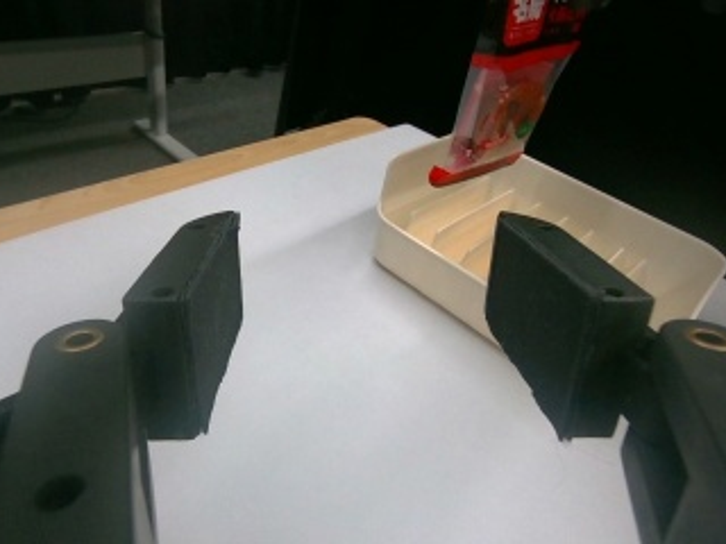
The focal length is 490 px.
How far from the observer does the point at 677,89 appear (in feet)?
2.59

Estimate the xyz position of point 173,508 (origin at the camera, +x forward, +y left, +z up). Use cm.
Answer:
(23.9, 9.5, -11.8)

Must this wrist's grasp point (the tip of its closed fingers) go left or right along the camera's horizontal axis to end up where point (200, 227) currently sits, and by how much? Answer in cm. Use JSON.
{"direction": "left", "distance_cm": 3.1}

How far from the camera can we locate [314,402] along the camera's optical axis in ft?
1.01

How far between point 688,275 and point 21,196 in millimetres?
1699

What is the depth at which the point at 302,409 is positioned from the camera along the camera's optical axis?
0.30 metres

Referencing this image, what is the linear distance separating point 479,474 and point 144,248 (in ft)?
0.97

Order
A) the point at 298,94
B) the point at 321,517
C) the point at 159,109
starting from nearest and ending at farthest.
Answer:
the point at 321,517 → the point at 298,94 → the point at 159,109

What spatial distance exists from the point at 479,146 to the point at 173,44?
7.567ft

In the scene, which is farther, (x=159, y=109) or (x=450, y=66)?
(x=159, y=109)

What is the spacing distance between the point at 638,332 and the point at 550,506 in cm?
25.3

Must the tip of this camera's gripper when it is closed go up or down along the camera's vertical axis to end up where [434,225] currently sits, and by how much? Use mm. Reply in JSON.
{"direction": "up", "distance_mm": 34}

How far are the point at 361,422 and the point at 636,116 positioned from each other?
31.07 inches

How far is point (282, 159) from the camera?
1.913ft

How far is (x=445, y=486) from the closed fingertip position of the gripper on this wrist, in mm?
222

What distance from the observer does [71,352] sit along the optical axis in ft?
0.22

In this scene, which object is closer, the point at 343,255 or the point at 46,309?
the point at 46,309

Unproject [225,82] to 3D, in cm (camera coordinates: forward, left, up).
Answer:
(250.1, 71.0, 97.8)

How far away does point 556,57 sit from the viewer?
34.2 cm

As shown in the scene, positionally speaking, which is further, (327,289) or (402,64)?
(402,64)

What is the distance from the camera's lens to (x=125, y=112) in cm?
203.3

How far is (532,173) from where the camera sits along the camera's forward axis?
1.456ft

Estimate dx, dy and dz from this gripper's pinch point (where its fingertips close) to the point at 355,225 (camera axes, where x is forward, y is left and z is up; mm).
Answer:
(369, 7, 40)

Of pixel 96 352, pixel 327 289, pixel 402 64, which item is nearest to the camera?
pixel 96 352

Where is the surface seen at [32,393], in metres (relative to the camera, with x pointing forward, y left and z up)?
(0.060, 0.042, -0.015)

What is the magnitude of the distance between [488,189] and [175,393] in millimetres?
431

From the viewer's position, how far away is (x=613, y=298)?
3.00 inches
